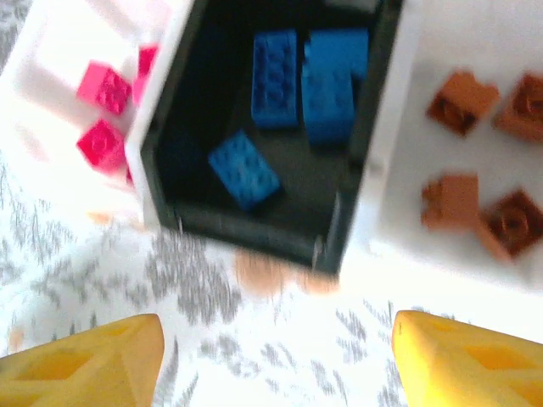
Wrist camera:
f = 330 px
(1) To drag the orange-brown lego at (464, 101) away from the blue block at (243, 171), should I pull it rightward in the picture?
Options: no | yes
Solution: yes
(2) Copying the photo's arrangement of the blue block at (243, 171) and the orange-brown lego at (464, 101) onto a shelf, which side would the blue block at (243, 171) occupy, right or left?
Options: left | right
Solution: left
